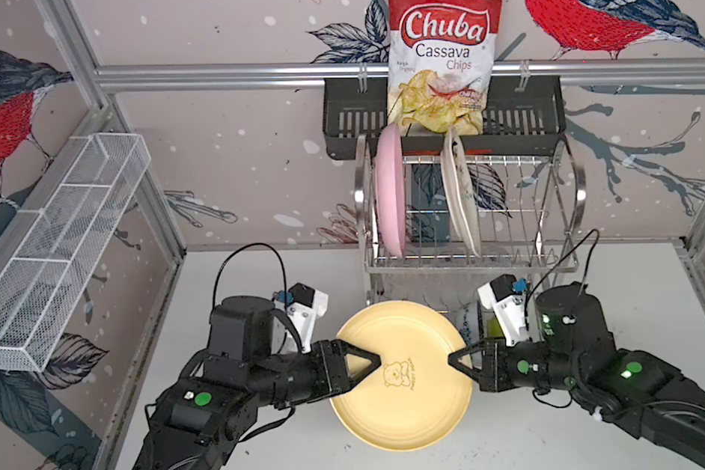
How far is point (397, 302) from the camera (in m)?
0.75
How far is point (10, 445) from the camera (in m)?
0.78
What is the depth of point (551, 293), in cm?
63.1
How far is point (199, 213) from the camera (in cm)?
121.4
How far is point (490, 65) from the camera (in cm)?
87.6
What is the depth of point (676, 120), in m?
1.05
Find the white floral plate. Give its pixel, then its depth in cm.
(456, 162), 86.2 cm
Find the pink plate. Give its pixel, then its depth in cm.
(389, 170), 71.2 cm
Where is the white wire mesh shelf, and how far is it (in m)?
(45, 258), 0.788 m
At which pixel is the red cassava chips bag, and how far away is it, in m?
(441, 38), 0.841 m
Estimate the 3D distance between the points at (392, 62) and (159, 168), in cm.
55.3
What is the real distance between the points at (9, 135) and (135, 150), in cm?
16.8
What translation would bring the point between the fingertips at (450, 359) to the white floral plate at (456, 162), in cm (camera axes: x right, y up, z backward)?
1.7, 30.0, -9.8
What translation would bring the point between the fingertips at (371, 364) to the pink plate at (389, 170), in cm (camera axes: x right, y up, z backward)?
2.5, 25.7, 2.0
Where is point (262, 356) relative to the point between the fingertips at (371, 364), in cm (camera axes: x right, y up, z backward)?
-11.0, 2.8, 13.8
